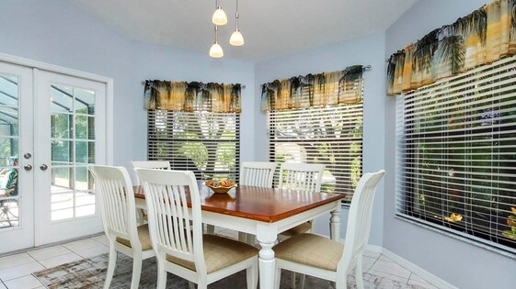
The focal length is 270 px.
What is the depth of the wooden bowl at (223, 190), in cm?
207.0
